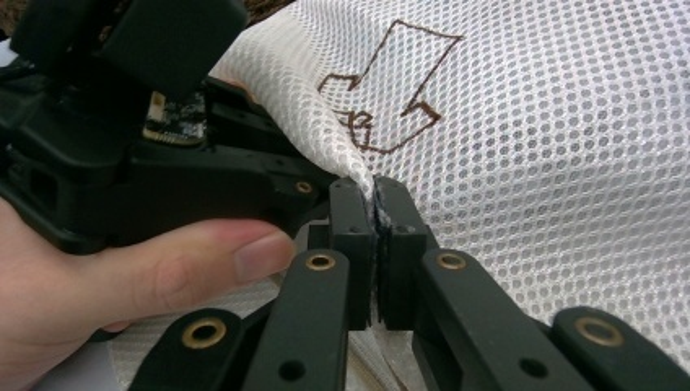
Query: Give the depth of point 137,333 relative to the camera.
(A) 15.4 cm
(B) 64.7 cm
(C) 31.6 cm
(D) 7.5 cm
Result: A
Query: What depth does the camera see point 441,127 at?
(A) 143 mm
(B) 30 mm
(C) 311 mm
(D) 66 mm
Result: A
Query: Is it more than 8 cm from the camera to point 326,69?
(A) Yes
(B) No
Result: A
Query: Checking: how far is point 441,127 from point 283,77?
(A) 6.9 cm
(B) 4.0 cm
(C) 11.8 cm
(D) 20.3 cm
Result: A
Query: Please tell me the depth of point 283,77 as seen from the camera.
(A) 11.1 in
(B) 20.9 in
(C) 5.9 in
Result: C
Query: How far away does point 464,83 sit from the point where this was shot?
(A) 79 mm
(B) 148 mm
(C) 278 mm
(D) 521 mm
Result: B
